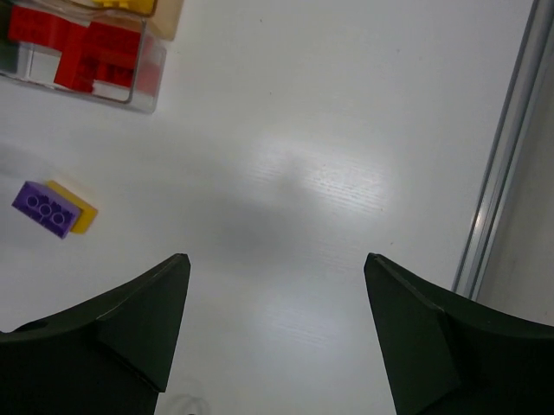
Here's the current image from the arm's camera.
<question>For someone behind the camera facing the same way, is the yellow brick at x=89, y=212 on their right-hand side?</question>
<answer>no</answer>
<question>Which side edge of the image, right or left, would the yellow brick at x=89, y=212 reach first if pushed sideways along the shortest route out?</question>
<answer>left</answer>
